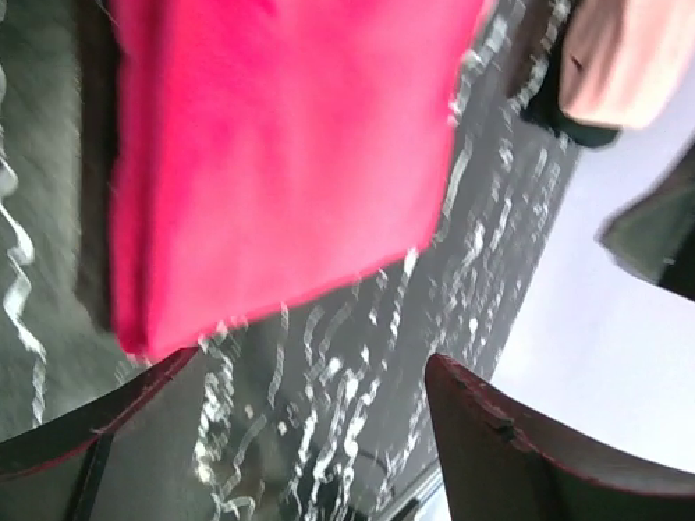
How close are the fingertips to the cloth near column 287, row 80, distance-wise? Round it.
11 centimetres

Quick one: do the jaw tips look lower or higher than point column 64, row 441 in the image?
higher

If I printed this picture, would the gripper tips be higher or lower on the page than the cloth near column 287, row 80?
lower

